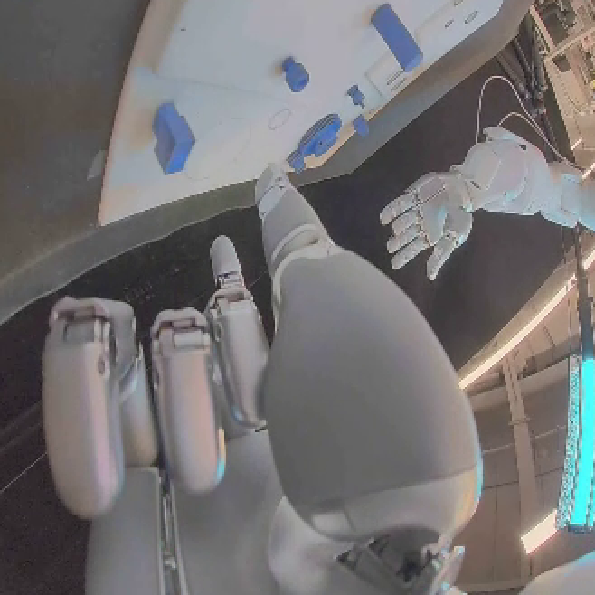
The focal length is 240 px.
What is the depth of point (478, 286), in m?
1.038
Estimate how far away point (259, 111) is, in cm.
17.1
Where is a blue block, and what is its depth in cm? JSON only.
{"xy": [176, 140], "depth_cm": 10.2}
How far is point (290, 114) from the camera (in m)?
0.209
